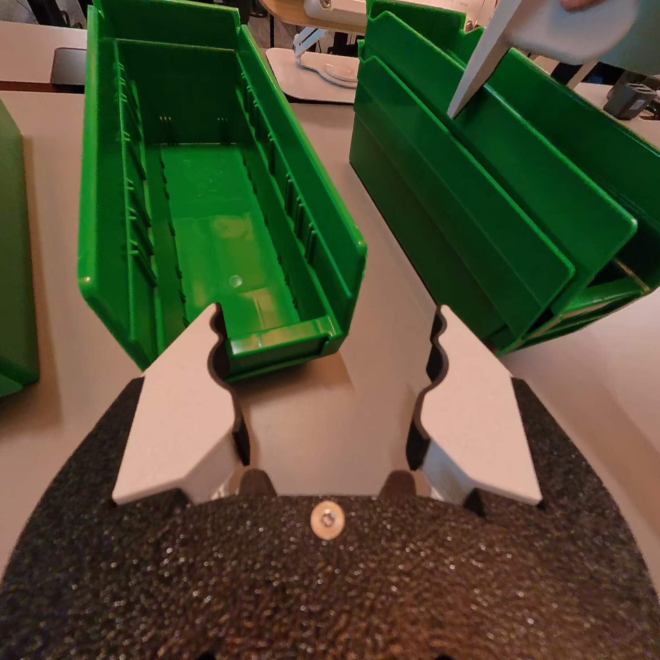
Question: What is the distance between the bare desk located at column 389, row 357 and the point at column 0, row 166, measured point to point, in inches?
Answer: ~12.3in

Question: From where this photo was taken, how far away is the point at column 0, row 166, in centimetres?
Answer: ~19.7cm

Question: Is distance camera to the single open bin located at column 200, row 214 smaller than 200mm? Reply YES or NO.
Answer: NO

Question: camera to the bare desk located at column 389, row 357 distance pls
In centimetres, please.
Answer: ~21.2cm

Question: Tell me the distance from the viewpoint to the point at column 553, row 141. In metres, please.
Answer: ~0.208m

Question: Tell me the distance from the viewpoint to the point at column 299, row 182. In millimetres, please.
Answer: ~162mm

